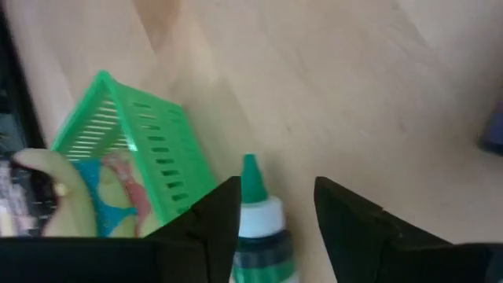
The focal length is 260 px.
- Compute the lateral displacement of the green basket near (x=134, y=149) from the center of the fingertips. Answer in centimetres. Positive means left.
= 6.8
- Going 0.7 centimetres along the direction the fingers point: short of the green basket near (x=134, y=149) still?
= yes
